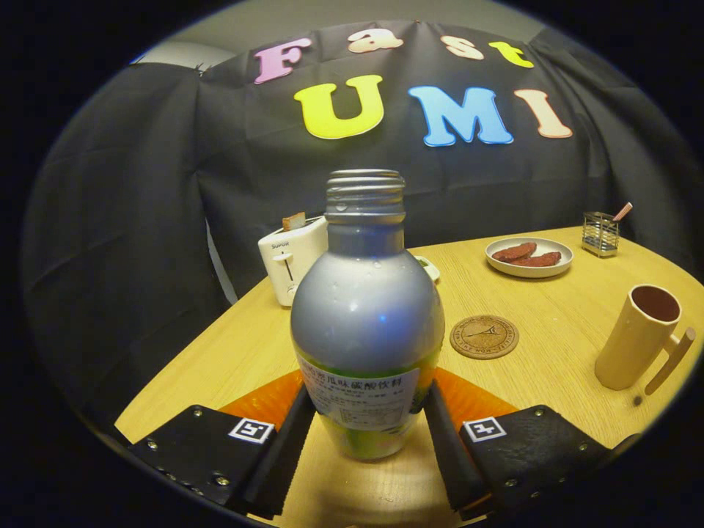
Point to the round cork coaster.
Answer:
(484, 336)

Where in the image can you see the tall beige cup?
(639, 336)

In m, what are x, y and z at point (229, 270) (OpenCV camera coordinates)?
(-0.471, 0.023, 0.843)

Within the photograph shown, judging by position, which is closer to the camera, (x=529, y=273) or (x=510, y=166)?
(x=529, y=273)

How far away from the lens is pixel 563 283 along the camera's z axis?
0.281 meters

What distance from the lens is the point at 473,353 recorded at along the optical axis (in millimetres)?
215

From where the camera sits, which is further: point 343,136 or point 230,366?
point 343,136

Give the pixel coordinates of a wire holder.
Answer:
(600,233)

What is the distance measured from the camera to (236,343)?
1.144 feet

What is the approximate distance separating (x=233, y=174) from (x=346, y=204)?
2.743 ft

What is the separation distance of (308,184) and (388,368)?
739 millimetres

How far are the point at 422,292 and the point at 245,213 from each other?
818 millimetres

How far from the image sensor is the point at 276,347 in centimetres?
31.3

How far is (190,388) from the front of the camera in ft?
0.808

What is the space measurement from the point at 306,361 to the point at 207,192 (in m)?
0.900

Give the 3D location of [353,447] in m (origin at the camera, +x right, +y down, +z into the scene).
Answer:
(-0.002, 0.130, 0.107)

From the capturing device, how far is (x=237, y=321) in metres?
0.433

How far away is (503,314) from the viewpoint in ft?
0.882

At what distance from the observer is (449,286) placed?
39.6 cm

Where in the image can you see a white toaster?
(295, 257)

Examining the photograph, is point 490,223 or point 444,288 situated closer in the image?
point 444,288

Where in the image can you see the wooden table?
(554, 367)
